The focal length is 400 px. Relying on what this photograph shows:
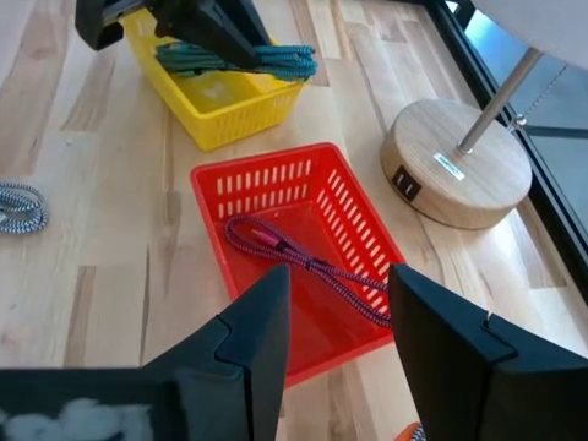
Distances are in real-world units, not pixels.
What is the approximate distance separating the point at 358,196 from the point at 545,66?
2.638m

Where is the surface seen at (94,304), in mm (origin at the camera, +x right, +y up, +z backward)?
(-130, -55, -266)

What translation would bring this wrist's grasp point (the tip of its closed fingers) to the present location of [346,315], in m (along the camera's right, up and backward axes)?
(0.023, -0.051, -0.179)

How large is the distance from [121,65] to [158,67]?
0.093 m

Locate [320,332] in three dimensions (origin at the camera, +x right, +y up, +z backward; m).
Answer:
(0.019, -0.078, -0.278)

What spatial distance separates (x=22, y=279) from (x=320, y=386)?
20.8cm

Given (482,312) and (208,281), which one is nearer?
(482,312)

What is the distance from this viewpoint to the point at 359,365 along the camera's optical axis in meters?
0.272

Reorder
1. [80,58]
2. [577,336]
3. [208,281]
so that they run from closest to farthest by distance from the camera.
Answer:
[208,281] → [577,336] → [80,58]

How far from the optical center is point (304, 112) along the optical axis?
0.404 m

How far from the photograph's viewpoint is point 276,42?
1.497ft

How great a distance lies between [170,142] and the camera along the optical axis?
0.352 metres

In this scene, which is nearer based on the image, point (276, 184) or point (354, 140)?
point (276, 184)

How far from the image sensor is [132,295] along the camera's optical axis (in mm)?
273

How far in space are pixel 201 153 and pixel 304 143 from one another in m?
0.096

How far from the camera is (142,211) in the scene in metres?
0.311

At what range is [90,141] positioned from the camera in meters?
0.338

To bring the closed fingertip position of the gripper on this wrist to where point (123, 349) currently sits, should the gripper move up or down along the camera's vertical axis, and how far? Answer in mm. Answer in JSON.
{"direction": "down", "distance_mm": 63}

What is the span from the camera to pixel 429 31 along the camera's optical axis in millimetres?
539

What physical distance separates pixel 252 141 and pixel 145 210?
0.117 meters

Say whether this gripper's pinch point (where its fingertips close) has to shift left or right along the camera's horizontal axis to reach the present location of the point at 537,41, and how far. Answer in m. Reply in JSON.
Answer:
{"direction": "right", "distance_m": 0.121}

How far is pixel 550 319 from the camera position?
317 mm

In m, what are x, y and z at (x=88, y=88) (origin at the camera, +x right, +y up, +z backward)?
(-0.189, 0.121, -0.372)

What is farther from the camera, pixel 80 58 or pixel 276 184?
pixel 80 58

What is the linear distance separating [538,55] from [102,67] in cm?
37.9

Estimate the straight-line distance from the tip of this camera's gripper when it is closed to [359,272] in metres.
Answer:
0.190

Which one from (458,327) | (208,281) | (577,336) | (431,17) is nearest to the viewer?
(458,327)
